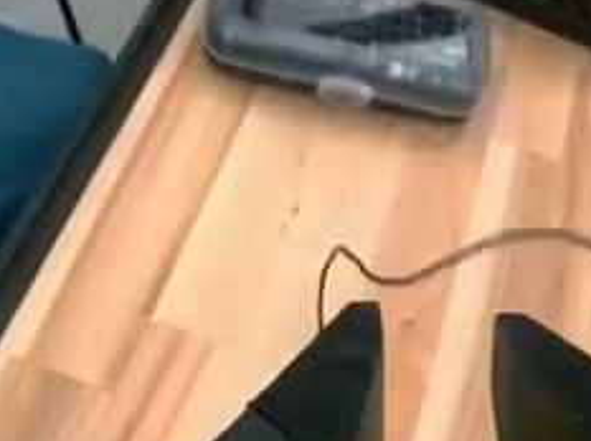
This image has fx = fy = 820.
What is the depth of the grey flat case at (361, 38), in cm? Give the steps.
True size ≈ 15.5 cm
Edge pixels: (210, 1), (488, 70)
Size in pixels = √((488 - 210)² + (70 - 1)²) = 286 px
Depth = focal length · true size / size in pixels = 820 · 15.5 / 286 = 44.4 cm
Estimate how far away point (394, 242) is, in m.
0.420
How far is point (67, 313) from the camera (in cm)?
35.8
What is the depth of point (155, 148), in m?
0.408
